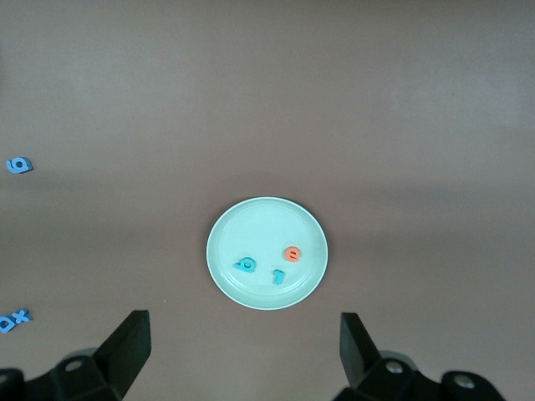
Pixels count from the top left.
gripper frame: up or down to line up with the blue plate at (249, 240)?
Down.
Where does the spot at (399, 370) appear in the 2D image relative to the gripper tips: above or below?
Below.
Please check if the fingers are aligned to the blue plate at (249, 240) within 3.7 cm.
No.
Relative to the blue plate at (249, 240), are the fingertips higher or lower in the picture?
Lower.
